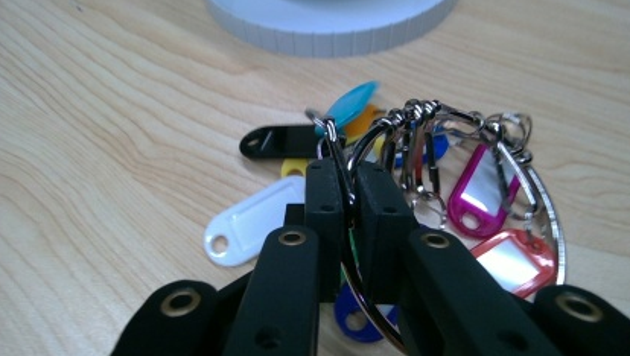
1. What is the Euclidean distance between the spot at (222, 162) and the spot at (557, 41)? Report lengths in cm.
The spot at (222, 162) and the spot at (557, 41) sit about 18.7 centimetres from each other.
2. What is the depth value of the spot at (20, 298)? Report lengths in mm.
The spot at (20, 298) has a depth from the camera of 121 millimetres.
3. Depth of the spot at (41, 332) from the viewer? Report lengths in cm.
Relative to the camera, the spot at (41, 332) sits at a depth of 11.5 centimetres.
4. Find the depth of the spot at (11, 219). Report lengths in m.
Looking through the camera, the spot at (11, 219) is about 0.137 metres away.
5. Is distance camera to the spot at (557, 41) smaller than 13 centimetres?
nope
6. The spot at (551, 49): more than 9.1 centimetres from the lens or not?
yep
